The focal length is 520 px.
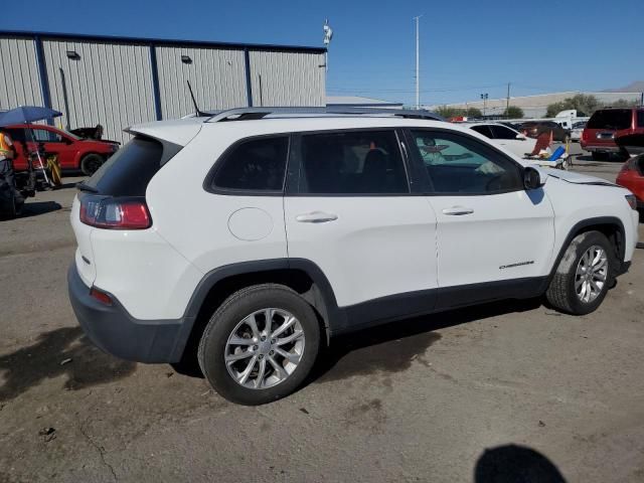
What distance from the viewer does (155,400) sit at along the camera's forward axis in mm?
3377

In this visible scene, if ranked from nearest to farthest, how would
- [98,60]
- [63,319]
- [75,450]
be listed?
[75,450] < [63,319] < [98,60]

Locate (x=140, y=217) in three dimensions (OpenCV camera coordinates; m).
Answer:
(-1.01, -0.13, 2.87)

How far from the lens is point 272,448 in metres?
2.88

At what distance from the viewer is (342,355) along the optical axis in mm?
3984

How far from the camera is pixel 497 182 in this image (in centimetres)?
405

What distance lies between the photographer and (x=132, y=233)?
2855 millimetres

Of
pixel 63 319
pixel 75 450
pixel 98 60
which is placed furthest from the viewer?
pixel 98 60

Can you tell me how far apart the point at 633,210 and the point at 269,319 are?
366 centimetres

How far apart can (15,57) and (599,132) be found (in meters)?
23.3

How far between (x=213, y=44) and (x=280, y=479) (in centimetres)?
2654

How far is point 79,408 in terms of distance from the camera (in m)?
3.30

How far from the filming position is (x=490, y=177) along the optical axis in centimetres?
405

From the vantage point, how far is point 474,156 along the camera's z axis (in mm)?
4125

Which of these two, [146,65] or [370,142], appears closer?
[370,142]

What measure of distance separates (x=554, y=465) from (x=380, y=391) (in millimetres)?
1124

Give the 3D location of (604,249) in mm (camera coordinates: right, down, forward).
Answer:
(2511, 67, 4609)

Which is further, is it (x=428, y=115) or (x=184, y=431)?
(x=428, y=115)

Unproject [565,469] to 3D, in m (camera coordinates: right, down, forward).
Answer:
(1.25, 1.17, 2.66)

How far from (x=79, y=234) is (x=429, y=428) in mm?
2399

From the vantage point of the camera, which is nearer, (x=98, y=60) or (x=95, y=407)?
(x=95, y=407)

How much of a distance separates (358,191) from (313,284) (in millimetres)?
685

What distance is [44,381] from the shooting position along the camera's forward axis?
12.0ft
